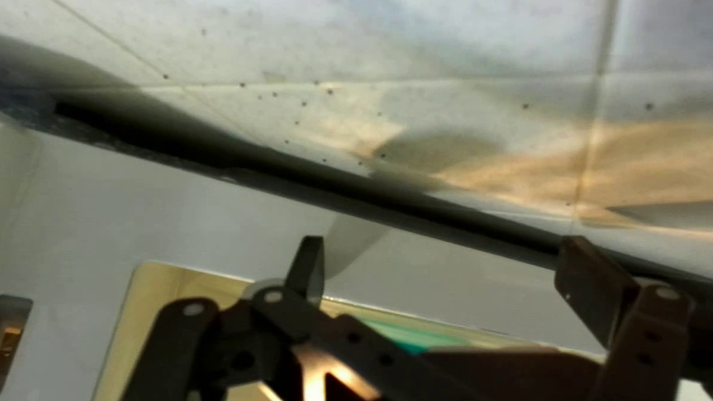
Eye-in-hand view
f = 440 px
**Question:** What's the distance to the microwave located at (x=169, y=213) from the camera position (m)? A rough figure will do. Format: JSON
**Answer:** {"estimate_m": 0.14}

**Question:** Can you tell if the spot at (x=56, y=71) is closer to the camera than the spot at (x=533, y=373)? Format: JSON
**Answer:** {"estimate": false}

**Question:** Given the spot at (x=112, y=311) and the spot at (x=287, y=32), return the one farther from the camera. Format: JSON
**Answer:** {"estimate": "spot at (x=112, y=311)"}

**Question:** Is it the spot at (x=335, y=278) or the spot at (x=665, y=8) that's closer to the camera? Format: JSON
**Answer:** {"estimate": "spot at (x=665, y=8)"}

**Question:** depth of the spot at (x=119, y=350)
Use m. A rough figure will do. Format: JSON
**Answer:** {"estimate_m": 0.15}

